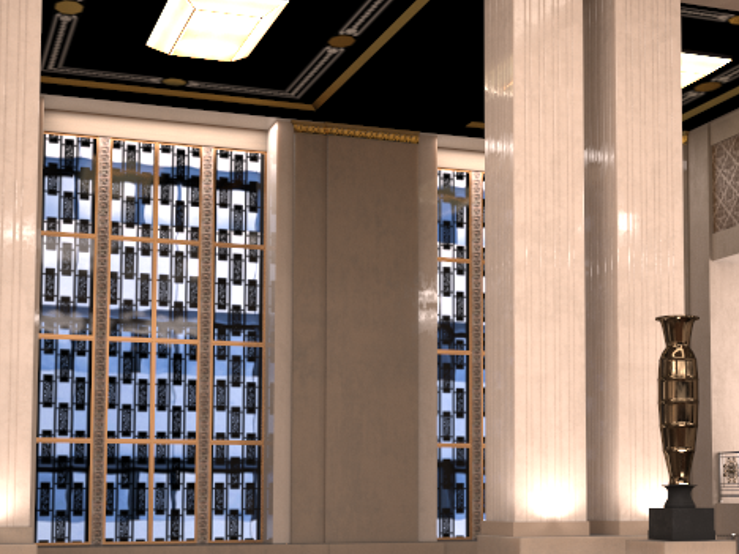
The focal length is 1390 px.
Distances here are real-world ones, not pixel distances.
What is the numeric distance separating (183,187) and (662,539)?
10.0 m

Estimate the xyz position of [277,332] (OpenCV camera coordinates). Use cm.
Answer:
(-122, 74, 1862)

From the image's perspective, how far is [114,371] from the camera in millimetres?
18490

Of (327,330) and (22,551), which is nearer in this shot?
(22,551)

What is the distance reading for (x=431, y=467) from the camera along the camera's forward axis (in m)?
19.0

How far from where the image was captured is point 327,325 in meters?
18.8

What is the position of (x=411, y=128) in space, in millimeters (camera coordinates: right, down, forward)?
(588, -2025, 19354)

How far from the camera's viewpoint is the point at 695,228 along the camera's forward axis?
18.9 m

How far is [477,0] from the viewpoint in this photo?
1440cm

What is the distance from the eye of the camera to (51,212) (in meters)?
18.6

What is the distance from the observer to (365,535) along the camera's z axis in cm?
1849

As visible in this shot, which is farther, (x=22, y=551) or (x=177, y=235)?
(x=177, y=235)

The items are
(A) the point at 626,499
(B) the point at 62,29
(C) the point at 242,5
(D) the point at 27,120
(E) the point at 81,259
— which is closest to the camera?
(D) the point at 27,120

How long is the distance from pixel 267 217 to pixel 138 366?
8.87ft

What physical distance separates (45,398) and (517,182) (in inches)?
325

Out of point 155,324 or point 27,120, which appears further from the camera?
point 155,324

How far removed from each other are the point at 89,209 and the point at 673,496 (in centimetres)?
1015

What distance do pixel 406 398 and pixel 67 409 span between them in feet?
14.6

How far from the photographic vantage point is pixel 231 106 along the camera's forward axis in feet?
61.1

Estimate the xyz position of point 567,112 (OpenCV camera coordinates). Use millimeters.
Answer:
(1813, -1493, 12747)

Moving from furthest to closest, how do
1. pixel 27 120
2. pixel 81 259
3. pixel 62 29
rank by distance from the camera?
pixel 81 259 > pixel 62 29 > pixel 27 120

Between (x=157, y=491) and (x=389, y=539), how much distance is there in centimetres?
313

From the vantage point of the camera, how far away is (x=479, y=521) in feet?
64.5
